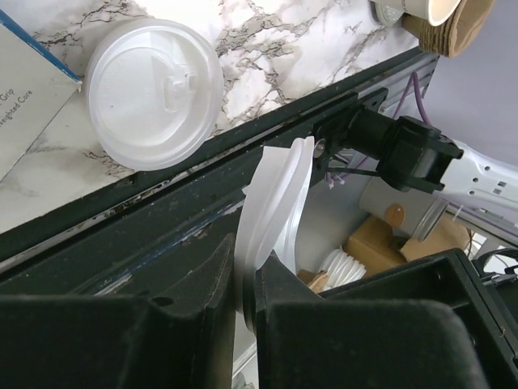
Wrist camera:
Tapping the cup on its right side as the camera sees it: will that move the cup away from the lid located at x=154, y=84?
Answer: no
If this photo were rotated 90 degrees clockwise, would the lid be below or above the cup?
Answer: above
